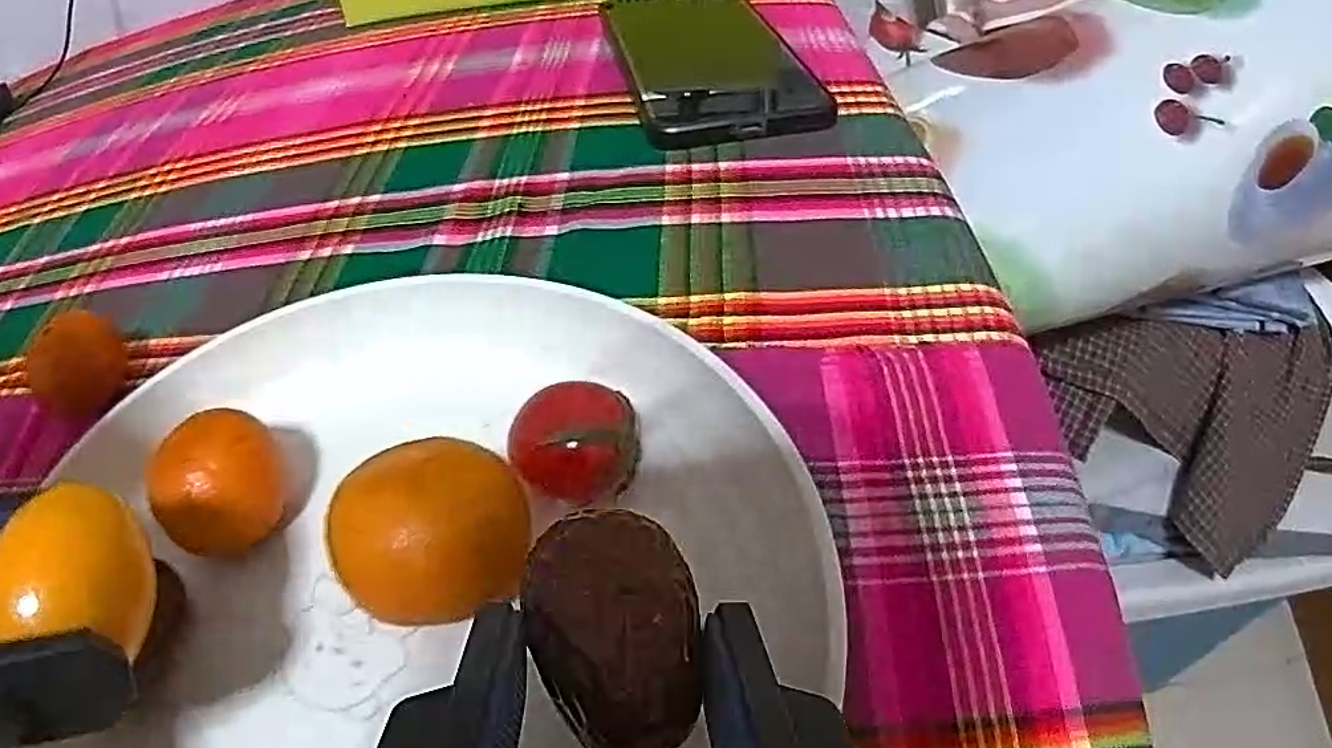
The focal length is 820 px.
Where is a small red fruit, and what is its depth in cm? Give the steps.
Position in the image: (575, 438)
Edge pixels: (507, 444), (640, 444)
Apparent span = 640 - 507 = 133 px
Real span ≈ 2.9 cm
Depth = focal length · real span / apparent span = 820 · 2.9 / 133 = 17.9 cm
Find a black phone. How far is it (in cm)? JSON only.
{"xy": [718, 70], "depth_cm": 31.3}
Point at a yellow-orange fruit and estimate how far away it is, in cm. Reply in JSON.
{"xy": [68, 568], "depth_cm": 10.9}
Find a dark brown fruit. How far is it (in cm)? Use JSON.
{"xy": [614, 650], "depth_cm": 11.4}
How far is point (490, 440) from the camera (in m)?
0.20
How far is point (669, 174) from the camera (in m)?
0.28
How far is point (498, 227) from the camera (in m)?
0.27
